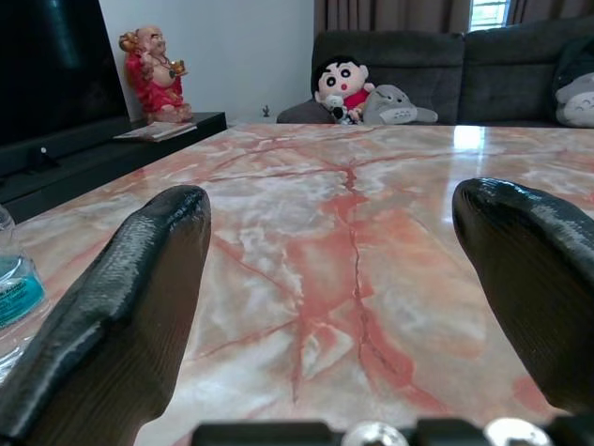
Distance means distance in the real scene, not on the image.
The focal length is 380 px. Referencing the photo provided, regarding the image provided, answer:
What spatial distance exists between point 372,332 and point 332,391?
5.1 cm

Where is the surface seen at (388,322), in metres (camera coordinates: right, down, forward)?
(0.060, 0.065, 0.248)

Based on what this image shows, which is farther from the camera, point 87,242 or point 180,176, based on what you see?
point 180,176

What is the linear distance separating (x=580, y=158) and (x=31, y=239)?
67.6 cm

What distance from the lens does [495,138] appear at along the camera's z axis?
2.008 ft

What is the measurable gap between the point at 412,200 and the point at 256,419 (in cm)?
29.4

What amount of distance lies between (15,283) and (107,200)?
0.302m

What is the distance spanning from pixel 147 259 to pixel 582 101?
1771 mm

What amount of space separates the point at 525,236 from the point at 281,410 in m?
0.164

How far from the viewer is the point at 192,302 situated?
89 millimetres

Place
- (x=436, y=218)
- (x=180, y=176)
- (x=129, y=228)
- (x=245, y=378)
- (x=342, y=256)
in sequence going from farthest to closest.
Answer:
(x=180, y=176), (x=436, y=218), (x=342, y=256), (x=245, y=378), (x=129, y=228)

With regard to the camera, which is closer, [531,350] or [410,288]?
[531,350]

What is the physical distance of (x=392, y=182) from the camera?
1.534 feet

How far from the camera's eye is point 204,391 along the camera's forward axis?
0.210 m

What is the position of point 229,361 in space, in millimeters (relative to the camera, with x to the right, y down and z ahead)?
(-41, 83, 228)

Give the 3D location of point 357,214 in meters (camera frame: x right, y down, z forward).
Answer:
(0.063, -0.009, 0.393)

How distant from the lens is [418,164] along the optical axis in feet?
1.699

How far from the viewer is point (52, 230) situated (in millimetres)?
420

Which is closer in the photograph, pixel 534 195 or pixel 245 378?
pixel 534 195

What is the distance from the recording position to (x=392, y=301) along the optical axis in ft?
0.875

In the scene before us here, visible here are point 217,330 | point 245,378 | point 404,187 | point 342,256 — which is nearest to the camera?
point 245,378

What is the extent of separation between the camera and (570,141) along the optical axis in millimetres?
572

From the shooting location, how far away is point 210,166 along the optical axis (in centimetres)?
58.3
